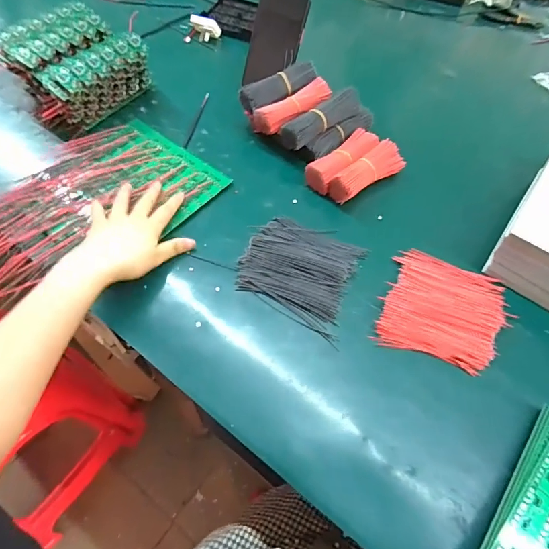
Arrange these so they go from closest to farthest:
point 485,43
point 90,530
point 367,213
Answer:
point 367,213 < point 485,43 < point 90,530

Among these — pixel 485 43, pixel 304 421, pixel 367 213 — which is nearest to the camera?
pixel 304 421

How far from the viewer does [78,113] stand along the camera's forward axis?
552 millimetres

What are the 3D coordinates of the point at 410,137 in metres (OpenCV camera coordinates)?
(0.328, -0.331, 0.960)

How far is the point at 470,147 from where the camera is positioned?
32.43 inches

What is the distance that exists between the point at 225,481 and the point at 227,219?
706 mm

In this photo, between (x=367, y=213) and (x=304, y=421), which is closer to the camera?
(x=304, y=421)

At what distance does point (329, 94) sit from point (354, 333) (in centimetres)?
34.8

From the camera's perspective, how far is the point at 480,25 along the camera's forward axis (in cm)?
78.8

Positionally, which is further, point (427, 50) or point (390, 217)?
point (427, 50)

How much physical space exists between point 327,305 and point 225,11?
0.619m

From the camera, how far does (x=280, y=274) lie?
455 mm

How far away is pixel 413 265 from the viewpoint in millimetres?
476

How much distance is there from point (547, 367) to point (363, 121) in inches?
15.35

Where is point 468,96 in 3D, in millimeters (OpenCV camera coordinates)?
(400, -368, 821)

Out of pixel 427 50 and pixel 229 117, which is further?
pixel 427 50

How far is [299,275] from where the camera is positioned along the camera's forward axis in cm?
45.6

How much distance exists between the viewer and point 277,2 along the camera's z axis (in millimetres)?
557

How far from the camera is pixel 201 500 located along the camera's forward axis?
926mm

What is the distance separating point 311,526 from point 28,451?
2.745 ft

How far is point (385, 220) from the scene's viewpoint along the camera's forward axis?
0.519 metres

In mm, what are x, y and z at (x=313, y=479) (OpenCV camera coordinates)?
(34, 180, 348)

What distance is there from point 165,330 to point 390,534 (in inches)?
10.91
